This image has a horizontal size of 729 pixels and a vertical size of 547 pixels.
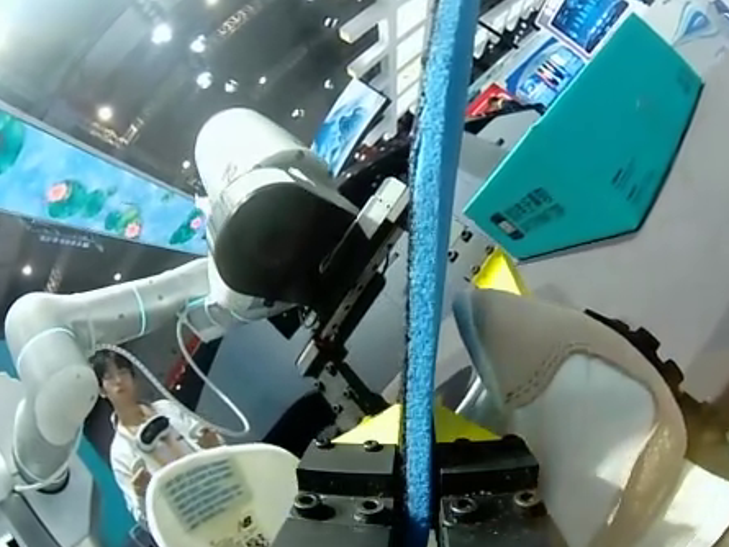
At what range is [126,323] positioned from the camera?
496mm

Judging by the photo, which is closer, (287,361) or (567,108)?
(567,108)

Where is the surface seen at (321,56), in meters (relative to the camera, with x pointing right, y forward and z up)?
(-1.014, 6.035, 4.359)

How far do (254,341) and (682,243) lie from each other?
2.763 meters

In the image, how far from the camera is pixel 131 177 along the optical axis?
492.0 cm

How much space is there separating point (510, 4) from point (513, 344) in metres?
9.519

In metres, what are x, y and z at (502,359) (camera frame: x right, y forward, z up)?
(0.042, 0.100, -0.027)

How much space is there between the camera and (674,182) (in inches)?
8.86

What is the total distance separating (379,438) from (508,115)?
3.059 metres

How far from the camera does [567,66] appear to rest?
5.441 m

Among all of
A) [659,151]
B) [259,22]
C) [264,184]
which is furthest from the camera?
[259,22]

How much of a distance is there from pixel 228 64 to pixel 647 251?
653.1 cm

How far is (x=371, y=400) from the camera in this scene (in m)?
0.190

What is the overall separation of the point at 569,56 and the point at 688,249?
796.5 cm

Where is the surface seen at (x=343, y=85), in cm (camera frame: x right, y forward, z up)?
(-59.9, 695.4, 415.3)

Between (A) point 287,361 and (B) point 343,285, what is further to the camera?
(A) point 287,361

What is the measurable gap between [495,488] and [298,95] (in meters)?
7.470

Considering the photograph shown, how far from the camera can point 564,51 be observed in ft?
17.604

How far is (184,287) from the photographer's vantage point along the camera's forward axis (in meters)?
0.632

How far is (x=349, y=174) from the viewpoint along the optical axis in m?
2.665

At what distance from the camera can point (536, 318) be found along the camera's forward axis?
0.320ft

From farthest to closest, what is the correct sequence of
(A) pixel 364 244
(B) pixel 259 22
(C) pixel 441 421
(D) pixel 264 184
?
(B) pixel 259 22 > (A) pixel 364 244 > (D) pixel 264 184 > (C) pixel 441 421

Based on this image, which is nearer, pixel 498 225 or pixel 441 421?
pixel 441 421
